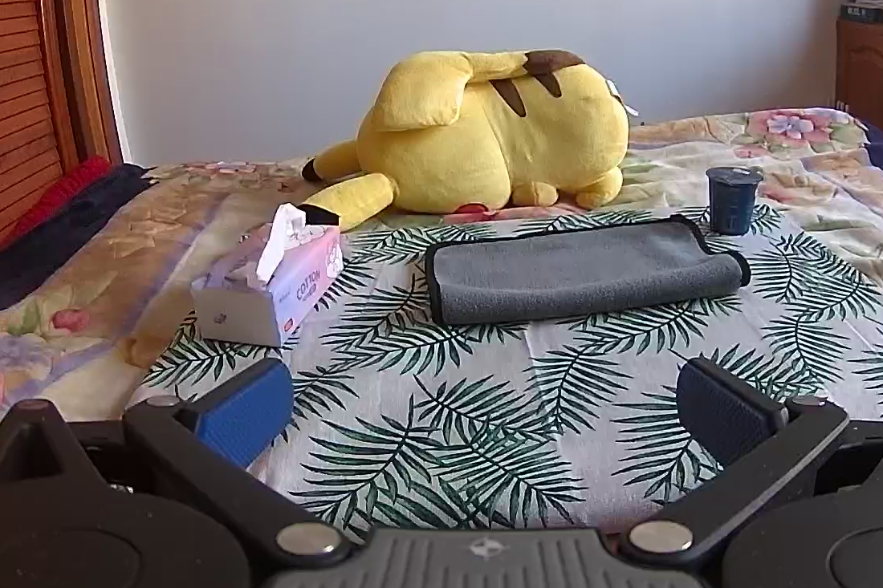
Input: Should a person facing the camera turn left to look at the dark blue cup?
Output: Yes.
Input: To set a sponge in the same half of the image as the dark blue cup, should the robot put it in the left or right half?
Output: Right.
